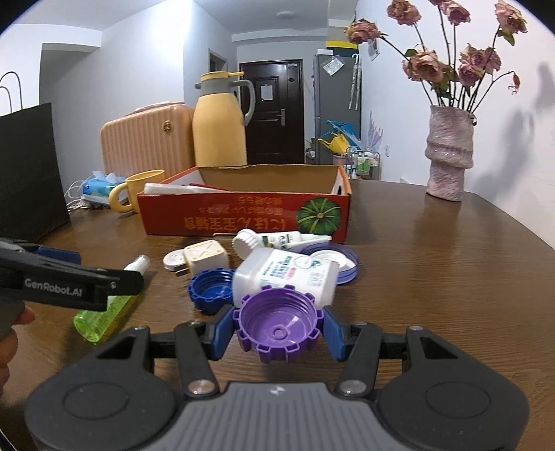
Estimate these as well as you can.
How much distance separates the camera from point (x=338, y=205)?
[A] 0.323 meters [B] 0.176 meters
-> A
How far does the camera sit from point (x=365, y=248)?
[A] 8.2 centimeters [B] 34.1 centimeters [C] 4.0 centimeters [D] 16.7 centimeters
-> B
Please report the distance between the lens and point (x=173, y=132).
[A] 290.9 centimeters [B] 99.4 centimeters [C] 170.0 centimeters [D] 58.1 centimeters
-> D
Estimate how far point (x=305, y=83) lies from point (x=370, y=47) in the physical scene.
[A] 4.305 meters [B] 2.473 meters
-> B
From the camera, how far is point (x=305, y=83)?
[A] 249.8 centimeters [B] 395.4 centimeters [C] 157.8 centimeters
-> B
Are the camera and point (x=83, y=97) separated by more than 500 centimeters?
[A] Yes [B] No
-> B
